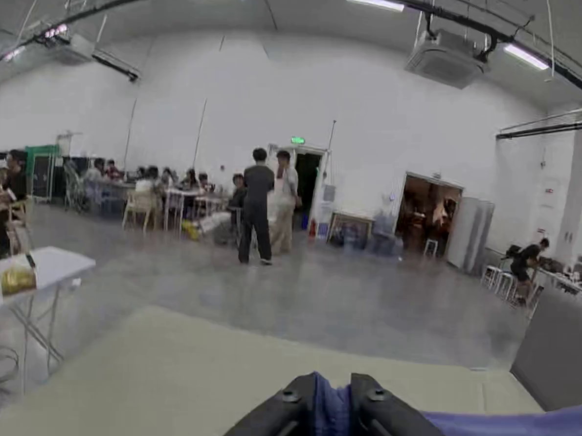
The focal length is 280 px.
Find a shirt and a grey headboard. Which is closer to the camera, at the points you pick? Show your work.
Shirt: at (258, 177), depth ≈ 370.1 cm
Grey headboard: at (565, 365), depth ≈ 85.0 cm
Compare the depths: 85.0 < 370.1
Answer: grey headboard
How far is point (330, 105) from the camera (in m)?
6.204
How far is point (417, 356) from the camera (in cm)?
235.6
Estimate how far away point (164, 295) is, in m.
2.395
